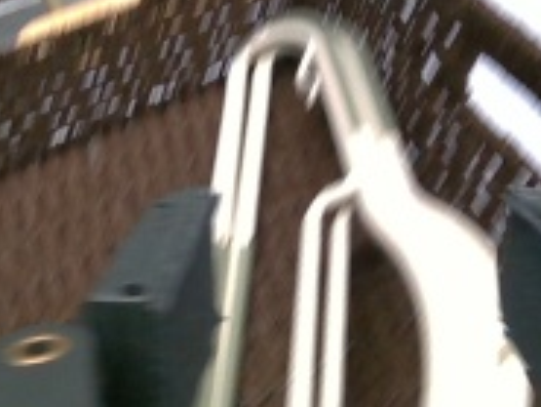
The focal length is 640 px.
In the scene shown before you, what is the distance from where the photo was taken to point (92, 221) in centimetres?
31.8

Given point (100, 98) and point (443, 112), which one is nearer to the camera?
point (443, 112)

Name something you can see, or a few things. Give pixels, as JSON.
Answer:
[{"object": "hangers", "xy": [454, 288]}]

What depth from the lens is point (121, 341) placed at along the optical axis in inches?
2.95

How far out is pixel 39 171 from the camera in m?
0.34

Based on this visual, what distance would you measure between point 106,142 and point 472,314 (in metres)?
0.23

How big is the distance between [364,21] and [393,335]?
143 millimetres

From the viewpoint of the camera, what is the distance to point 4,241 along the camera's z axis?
1.040ft

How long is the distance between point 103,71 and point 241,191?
0.10m

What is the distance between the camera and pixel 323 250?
29.4cm

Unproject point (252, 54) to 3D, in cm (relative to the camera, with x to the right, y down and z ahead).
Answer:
(-1.0, -8.5, 36.1)

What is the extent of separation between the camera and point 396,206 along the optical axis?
8.88 inches

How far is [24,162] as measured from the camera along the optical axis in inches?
13.55

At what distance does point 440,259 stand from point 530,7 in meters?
0.25

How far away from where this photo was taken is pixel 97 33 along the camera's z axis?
1.042 feet

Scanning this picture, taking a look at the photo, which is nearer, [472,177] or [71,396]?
[71,396]

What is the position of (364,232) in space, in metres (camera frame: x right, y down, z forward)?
(0.044, 0.014, 0.297)

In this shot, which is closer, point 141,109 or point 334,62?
point 334,62
